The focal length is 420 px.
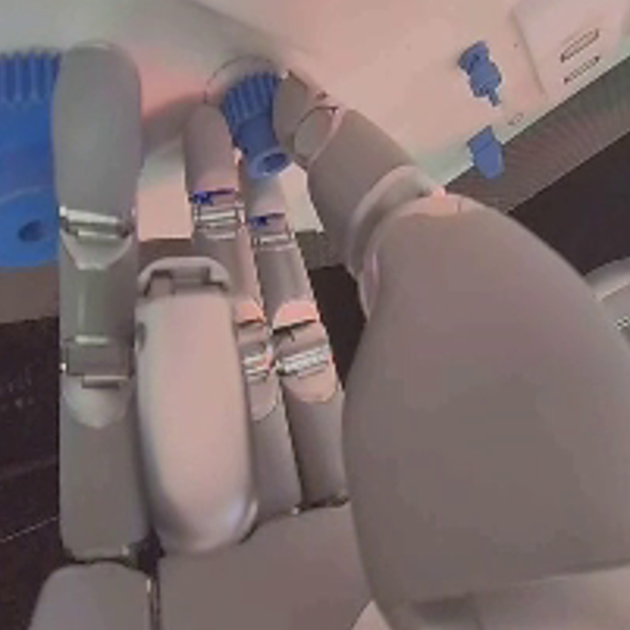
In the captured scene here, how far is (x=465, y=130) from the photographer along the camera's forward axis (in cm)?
24.0

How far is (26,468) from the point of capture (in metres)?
0.581

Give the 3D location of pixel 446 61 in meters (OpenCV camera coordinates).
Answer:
(0.054, -0.085, 0.157)

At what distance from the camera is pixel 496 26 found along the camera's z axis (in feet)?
0.474

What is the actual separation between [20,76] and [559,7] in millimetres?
181

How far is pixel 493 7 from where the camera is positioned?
132mm

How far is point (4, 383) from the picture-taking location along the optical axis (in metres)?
0.571

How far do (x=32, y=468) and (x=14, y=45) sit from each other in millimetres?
688

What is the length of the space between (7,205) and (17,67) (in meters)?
0.024

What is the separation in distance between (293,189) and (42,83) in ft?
0.432

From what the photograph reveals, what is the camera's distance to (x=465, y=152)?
27.8 cm

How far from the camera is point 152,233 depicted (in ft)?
0.604

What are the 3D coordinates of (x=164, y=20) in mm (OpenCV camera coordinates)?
(-37, -54, 87)

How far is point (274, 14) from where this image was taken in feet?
0.280
